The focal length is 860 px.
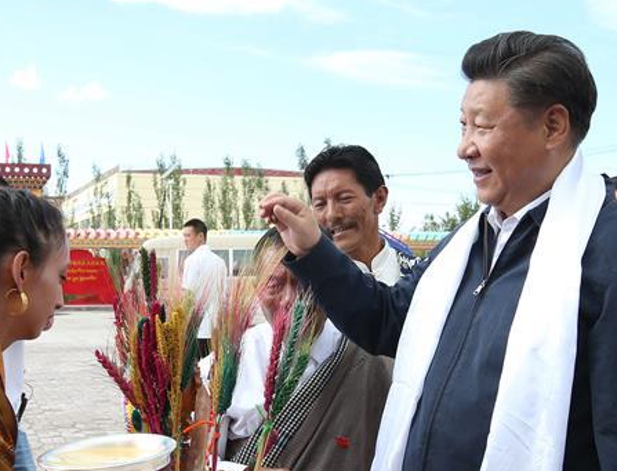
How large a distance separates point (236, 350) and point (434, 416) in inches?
25.5

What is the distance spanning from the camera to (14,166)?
65.0 feet

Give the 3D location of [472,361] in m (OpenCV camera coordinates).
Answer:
(0.41, 0.31, 2.16)

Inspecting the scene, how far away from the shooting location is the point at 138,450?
139cm

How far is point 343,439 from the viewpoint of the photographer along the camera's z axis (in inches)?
98.5

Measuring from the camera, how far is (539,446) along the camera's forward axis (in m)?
1.94

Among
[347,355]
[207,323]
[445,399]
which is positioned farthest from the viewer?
[347,355]

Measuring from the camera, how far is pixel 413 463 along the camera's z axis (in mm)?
2171

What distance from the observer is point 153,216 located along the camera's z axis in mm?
45198

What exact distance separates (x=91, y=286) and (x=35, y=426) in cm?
766

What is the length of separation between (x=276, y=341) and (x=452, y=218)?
124 feet

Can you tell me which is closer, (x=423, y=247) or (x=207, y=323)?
(x=207, y=323)

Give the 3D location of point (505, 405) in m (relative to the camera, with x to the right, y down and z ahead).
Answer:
(0.45, 0.39, 1.99)

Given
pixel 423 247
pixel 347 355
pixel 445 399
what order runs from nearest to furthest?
pixel 445 399
pixel 347 355
pixel 423 247

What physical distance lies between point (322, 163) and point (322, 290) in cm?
89

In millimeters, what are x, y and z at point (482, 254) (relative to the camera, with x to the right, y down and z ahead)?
(486, 57, 2445)

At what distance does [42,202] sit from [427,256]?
1238 millimetres

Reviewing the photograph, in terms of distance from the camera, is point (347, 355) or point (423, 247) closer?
point (347, 355)

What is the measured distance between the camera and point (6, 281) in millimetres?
2083

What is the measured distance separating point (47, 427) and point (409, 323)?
738cm

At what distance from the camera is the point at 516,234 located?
2.27 m

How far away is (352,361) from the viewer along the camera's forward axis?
264cm

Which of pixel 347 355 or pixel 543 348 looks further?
pixel 347 355
